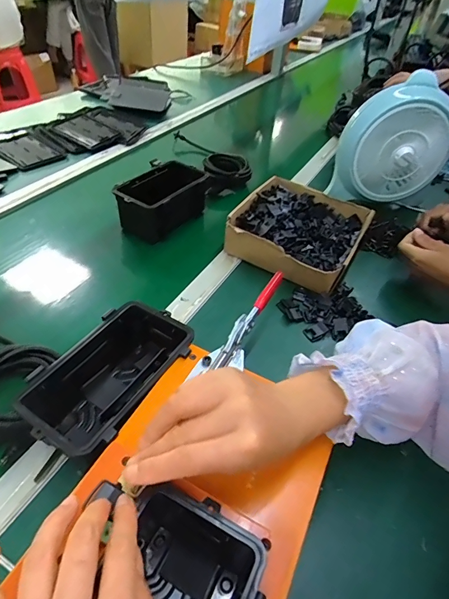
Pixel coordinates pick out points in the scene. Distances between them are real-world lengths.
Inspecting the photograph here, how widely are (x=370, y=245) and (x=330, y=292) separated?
185mm

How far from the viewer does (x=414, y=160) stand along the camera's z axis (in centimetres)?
72.8

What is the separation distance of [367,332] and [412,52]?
117.9 centimetres

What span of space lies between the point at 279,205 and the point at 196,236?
18.9cm

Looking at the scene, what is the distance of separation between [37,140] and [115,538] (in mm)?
953

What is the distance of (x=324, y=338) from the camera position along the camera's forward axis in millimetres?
546

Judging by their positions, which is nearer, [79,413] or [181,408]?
[181,408]

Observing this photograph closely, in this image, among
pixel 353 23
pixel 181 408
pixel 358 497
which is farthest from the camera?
pixel 353 23

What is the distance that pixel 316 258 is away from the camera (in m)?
0.615

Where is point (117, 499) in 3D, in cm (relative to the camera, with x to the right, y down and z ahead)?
(-7.7, 14.4, 26.9)

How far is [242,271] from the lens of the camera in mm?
666

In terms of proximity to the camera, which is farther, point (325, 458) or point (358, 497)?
point (358, 497)

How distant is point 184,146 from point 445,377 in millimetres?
850

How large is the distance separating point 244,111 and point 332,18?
1193 millimetres

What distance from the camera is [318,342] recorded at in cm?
54.1

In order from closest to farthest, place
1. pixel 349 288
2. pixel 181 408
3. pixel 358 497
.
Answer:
pixel 181 408, pixel 358 497, pixel 349 288

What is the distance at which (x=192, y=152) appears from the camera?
3.214 feet

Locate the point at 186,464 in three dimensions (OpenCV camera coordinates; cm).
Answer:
(-2.5, 10.8, 24.5)

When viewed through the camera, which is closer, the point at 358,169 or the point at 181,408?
the point at 181,408

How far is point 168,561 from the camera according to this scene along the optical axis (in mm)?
310

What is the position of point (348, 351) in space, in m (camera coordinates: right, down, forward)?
(0.121, 0.051, 0.364)

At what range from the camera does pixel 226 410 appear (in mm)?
258

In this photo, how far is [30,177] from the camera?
2.633 feet
